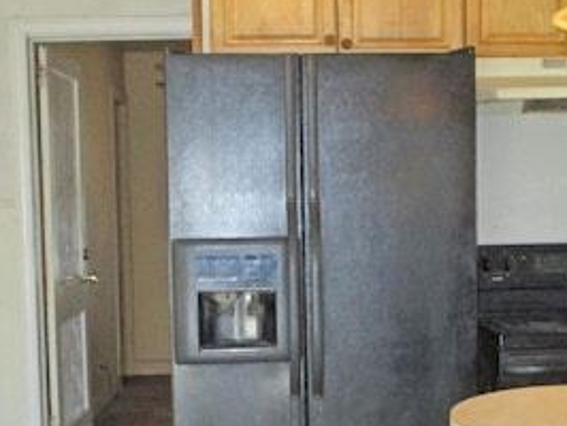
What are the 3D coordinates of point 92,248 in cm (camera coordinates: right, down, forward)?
(-108, 20, 565)

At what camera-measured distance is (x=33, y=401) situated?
14.2ft

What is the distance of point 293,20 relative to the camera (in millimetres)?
3257

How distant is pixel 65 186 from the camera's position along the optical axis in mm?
4697

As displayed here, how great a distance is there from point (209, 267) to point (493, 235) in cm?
122

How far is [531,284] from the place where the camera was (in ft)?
11.2

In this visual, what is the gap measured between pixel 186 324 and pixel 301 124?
2.10 feet

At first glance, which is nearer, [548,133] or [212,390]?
[212,390]

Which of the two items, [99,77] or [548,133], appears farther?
[99,77]

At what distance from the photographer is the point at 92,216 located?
568cm

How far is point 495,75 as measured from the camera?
3.04 m

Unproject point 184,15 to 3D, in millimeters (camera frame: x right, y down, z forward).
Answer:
(-414, -827, 4280)

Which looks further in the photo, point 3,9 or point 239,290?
point 3,9

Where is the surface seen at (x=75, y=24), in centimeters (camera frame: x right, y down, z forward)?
(-88, -80, 434)

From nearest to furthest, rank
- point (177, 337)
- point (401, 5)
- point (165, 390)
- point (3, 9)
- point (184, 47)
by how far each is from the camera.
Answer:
1. point (177, 337)
2. point (401, 5)
3. point (3, 9)
4. point (184, 47)
5. point (165, 390)

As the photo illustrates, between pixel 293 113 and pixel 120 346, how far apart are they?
14.6ft

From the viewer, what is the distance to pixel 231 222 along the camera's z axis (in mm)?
2754

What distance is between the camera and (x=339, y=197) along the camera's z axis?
2767 millimetres

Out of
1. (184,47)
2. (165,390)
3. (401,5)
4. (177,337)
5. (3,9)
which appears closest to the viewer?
(177,337)

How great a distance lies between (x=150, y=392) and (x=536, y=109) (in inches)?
155

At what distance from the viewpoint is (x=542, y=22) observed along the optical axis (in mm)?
3256

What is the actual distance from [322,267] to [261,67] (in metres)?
0.58

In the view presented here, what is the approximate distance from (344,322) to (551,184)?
1.16m
